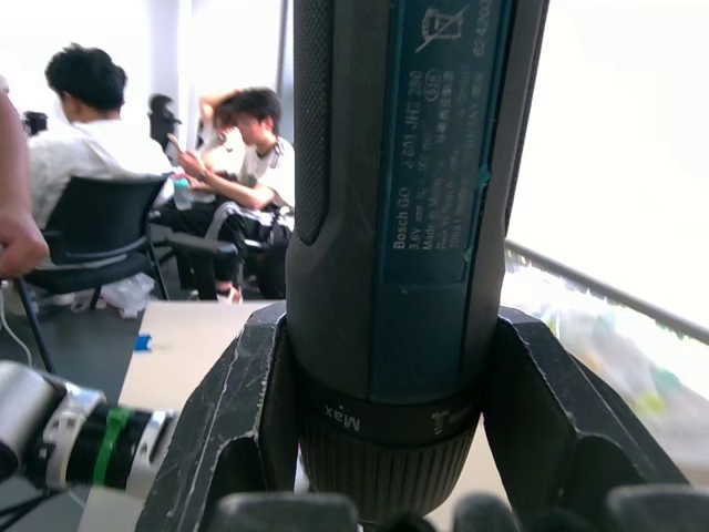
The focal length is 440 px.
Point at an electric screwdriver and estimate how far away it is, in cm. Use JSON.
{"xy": [412, 108], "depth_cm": 5.5}
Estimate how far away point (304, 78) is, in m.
0.061
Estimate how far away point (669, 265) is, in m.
0.824
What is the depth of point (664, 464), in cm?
5.4
